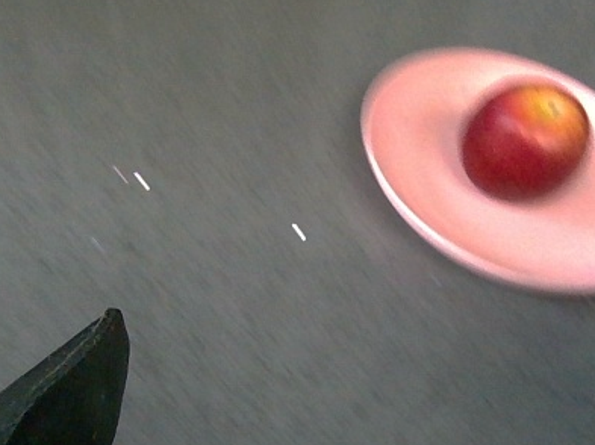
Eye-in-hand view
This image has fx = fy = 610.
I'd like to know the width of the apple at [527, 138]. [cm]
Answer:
8.1 centimetres
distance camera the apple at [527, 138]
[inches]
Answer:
14.4 inches
